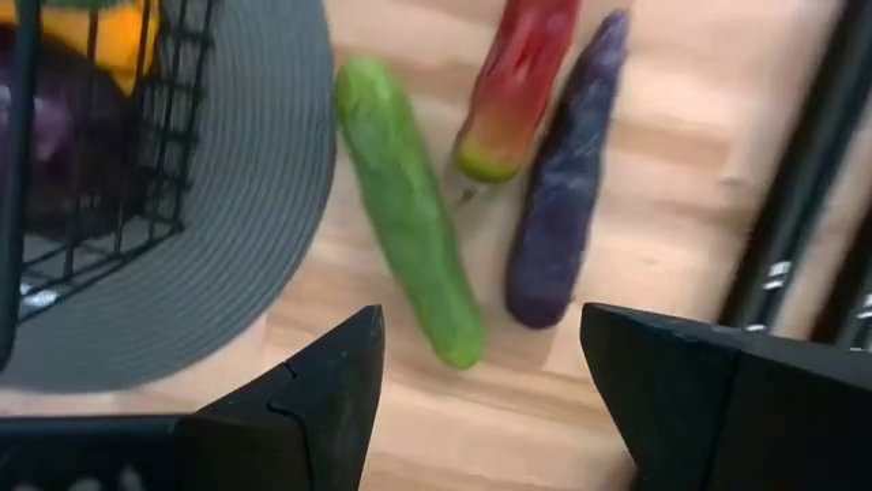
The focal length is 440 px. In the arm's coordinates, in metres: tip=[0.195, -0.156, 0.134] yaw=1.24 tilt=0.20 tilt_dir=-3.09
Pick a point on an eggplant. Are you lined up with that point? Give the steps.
Eggplant: at (549, 244)
Where the gripper would land: (483, 233)
Gap right in the image ≈ 0.033 m
Gap up in the image ≈ 0.000 m
Image right, in the arm's axes = (cos(yaw), sin(yaw)) = (cos(1.24), sin(1.24)) = (0.325, 0.946)
Image up, in the arm's axes = (-sin(yaw), cos(yaw)) = (-0.946, 0.325)
Move = gap right * image right + gap up * image up = 0.033 * (0.325, 0.946) + 0.000 * (-0.946, 0.325) = (0.011, 0.031) m
Target = tip + move = (0.195, -0.156) + (0.011, 0.031) = (0.206, -0.125) m
Distance to move = sqrt(0.011^2 + 0.031^2) = 0.033 m
Lined up (within 0.02 m)? 0.033 >= 0.02, so no
